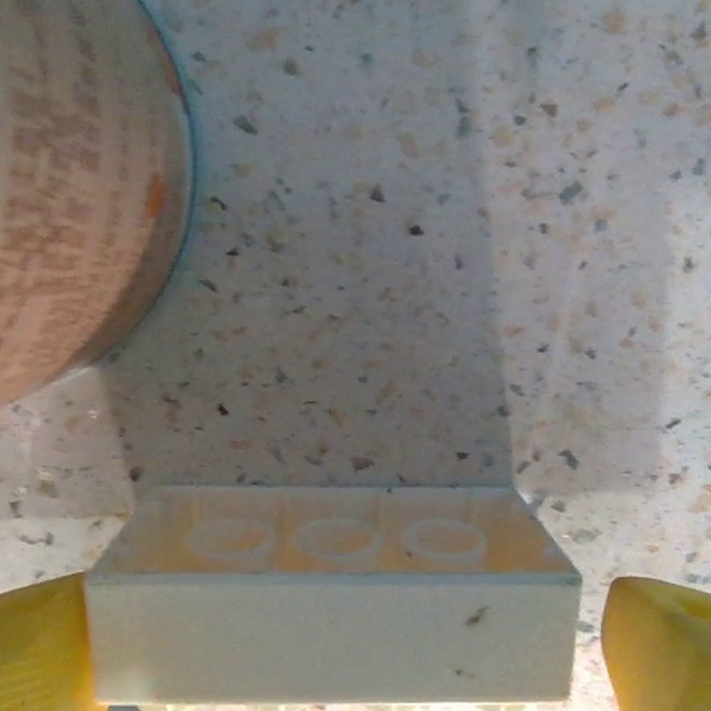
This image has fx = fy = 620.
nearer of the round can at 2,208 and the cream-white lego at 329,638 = round can
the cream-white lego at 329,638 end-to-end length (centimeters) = 6.3
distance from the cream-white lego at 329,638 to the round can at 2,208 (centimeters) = 6.1
